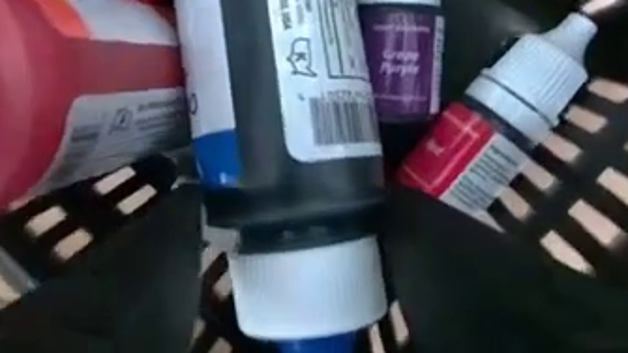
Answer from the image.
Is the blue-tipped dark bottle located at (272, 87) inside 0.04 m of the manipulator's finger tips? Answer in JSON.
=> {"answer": true}
